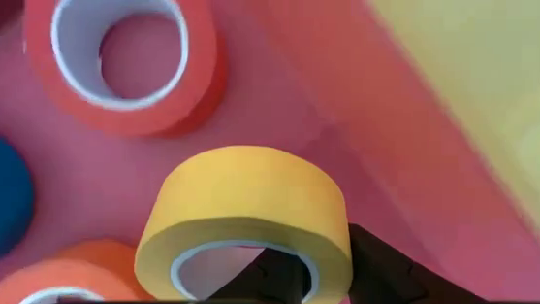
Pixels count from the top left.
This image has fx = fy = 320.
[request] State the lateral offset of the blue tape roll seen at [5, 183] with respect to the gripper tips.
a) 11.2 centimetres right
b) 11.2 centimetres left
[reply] b
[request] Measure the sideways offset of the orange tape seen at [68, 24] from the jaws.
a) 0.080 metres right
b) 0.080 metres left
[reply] b
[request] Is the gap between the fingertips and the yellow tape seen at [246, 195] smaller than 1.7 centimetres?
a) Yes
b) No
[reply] b
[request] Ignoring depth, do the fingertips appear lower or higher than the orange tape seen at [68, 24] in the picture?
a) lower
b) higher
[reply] a
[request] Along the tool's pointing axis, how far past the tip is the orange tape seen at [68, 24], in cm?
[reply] 1.0 centimetres
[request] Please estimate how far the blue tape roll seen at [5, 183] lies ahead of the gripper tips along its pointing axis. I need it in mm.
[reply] 7 millimetres
